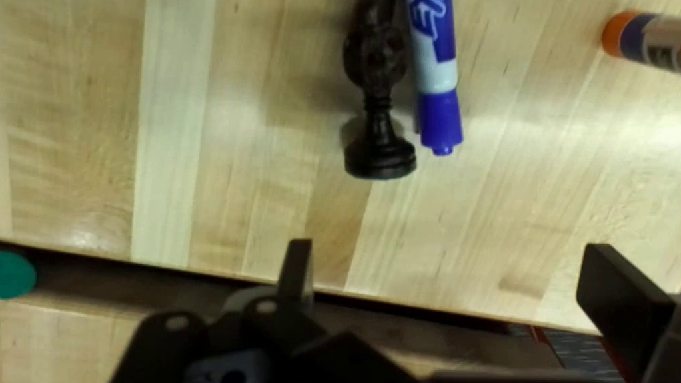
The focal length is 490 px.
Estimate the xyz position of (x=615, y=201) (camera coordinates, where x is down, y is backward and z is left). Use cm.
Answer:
(0.5, -23.6, -13.6)

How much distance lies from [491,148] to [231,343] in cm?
15.6

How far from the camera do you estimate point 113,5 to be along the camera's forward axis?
0.193m

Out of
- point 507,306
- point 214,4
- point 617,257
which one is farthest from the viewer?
point 507,306

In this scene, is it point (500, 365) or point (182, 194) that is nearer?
point (182, 194)

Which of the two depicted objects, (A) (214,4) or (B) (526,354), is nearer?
(A) (214,4)

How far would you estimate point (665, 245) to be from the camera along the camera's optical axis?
0.247 meters

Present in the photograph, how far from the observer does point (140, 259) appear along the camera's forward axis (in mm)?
237

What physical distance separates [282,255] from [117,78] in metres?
0.105

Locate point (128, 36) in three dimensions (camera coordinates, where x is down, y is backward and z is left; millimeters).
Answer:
(-61, -197, 83)

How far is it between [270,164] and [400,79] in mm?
70

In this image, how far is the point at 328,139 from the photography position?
0.712 ft

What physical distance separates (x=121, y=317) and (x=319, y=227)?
0.111m

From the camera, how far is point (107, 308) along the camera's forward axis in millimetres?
248

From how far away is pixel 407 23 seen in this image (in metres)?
0.196

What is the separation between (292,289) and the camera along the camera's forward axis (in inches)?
4.86

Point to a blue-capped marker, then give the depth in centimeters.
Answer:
[435, 65], 19.0 centimeters

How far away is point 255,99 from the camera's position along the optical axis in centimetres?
20.9
